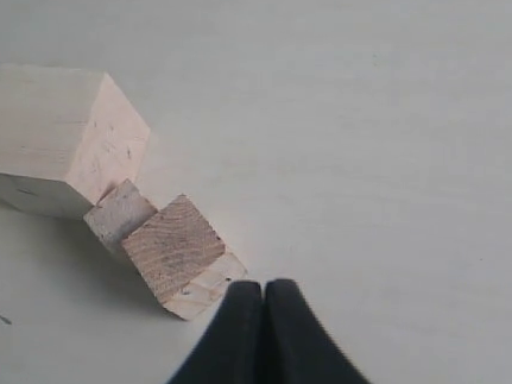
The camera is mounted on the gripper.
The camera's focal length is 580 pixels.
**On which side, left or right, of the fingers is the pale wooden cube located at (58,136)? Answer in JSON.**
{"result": "left"}

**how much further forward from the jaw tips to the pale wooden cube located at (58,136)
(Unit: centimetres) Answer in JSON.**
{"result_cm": 24.4}

